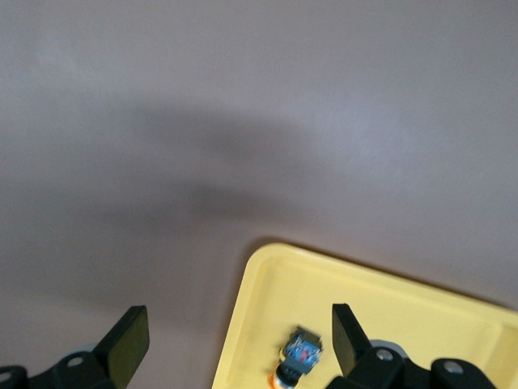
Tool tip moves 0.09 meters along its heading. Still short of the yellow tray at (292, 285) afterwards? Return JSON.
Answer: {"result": true}
